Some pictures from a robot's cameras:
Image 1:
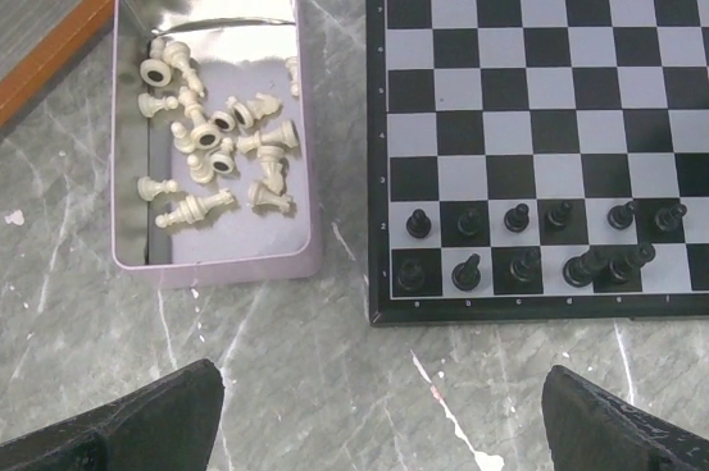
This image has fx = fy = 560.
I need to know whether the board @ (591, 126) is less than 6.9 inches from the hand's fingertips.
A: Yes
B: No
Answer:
B
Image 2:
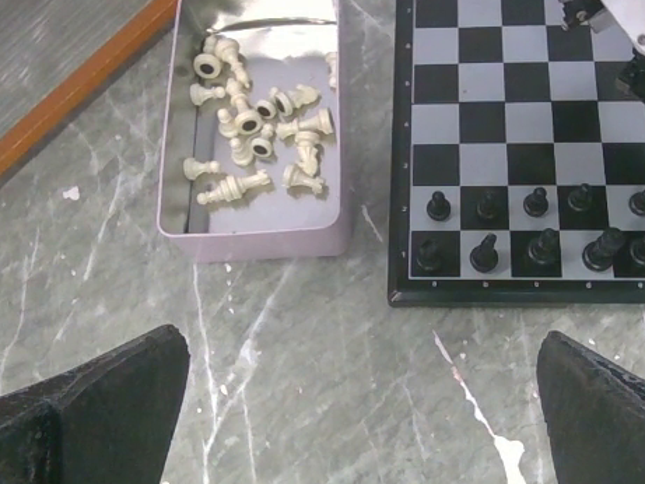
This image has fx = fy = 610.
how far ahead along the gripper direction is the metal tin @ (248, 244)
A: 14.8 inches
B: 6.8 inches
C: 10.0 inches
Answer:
B
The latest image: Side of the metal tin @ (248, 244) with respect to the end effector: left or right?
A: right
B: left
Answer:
B
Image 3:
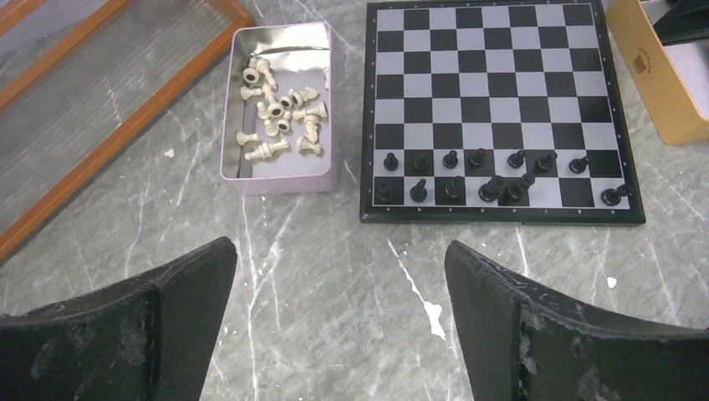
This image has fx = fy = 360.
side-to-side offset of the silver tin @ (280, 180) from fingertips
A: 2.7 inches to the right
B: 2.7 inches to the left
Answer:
B
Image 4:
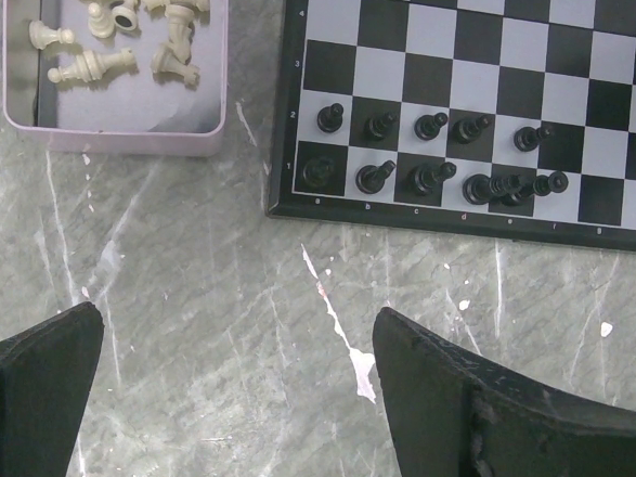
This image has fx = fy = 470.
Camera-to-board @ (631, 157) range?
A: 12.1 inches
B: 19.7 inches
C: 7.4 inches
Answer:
A
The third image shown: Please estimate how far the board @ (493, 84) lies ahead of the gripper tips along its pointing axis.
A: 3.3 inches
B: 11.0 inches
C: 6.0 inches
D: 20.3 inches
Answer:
B
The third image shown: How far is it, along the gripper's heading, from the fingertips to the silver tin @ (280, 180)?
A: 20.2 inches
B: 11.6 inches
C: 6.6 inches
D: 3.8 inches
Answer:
C
